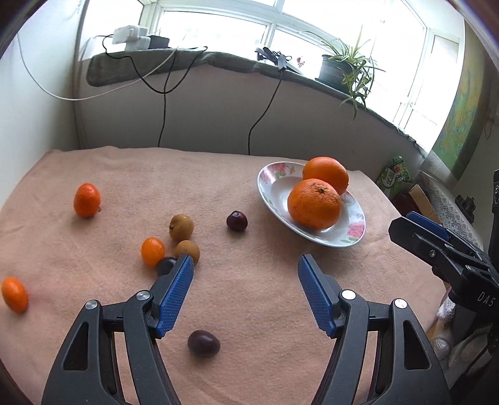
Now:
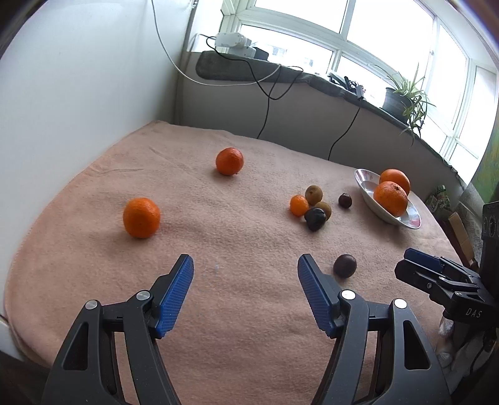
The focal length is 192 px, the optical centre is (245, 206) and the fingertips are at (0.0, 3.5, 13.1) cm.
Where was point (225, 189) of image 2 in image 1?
[81, 239]
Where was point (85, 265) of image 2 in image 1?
out of view
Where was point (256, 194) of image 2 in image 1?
[110, 240]
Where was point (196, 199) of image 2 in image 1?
[53, 261]
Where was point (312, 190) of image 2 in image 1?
[173, 225]
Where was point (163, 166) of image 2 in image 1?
[38, 218]
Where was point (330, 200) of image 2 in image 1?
[214, 224]
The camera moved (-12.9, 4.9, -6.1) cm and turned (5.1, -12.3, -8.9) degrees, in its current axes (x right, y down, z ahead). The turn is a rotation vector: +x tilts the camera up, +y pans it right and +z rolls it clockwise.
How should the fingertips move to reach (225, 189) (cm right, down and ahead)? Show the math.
In image 1: (81, 239)
Lens distortion: too large to triangulate
Depth ≈ 25.0 cm
Right of the camera = (x - centre x) × depth / focal length = (225 - 245) × 25.0 / 192 = -2.6 cm
Down from the camera = (y - centre y) × depth / focal length = (189 - 206) × 25.0 / 192 = -2.2 cm
Offset = (right, down, depth) - fingertips = (-2.6, -2.2, 25.0) - (0.0, 3.5, 13.1) = (-2.6, -5.7, 11.9) cm
Is that point where the fingertips would close? no
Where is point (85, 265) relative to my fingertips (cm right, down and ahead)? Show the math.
In image 1: out of view, so can't triangulate
Depth ≈ 11.7 cm
Right of the camera ≈ -13.9 cm
Down from the camera ≈ 5.1 cm
Offset = (right, down, depth) - fingertips = (-13.9, 5.1, 11.7) - (0.0, 3.5, 13.1) = (-13.9, 1.6, -1.4) cm
Is that point where the fingertips would close? no
